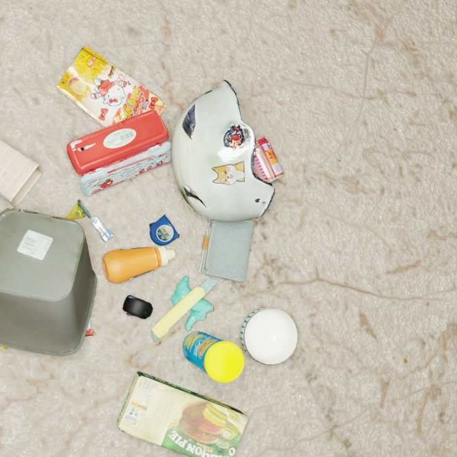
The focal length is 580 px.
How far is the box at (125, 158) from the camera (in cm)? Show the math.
Edge pixels: (74, 169), (168, 132)
Actual size ~ 20.4 cm
Size in pixels = sqrt((168 - 74)**2 + (169 - 132)**2) = 101 px
Distance = focal length * actual size / size in pixels = 580 * 20.4 / 101 = 117.1 cm
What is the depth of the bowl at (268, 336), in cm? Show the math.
Edge pixels: (240, 336), (298, 336)
Actual size ~ 11.9 cm
Size in pixels = 298 - 240 = 58 px
Distance = focal length * actual size / size in pixels = 580 * 11.9 / 58 = 119.0 cm
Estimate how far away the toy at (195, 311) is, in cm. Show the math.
Edge pixels: (176, 285), (204, 318)
Actual size ~ 8.9 cm
Size in pixels = sqrt((204 - 176)**2 + (318 - 285)**2) = 43 px
Distance = focal length * actual size / size in pixels = 580 * 8.9 / 43 = 120.0 cm
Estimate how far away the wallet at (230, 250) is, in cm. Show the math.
Edge pixels: (232, 221), (224, 278)
Actual size ~ 12.0 cm
Size in pixels = sqrt((232 - 224)**2 + (278 - 221)**2) = 58 px
Distance = focal length * actual size / size in pixels = 580 * 12.0 / 58 = 120.0 cm
